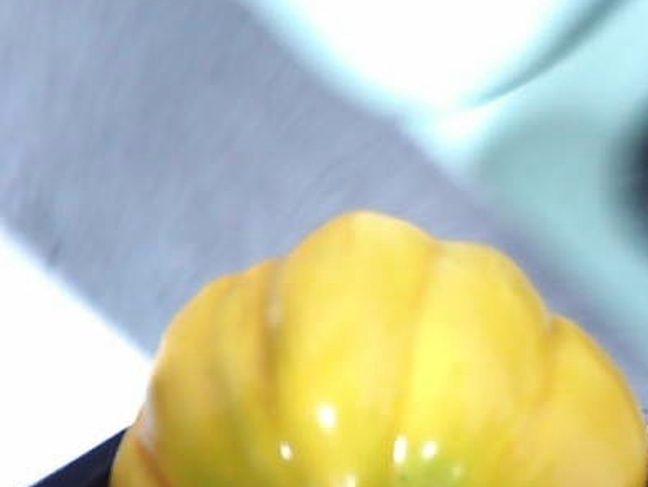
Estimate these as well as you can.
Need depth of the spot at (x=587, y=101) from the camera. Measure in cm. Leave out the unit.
17.0

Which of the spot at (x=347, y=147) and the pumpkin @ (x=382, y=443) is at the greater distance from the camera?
spot at (x=347, y=147)

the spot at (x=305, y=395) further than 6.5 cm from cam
Yes

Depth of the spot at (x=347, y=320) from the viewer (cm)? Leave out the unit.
8.8

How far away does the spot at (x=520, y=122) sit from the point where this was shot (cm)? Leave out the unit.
17.6

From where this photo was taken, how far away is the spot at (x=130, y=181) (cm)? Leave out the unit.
27.5

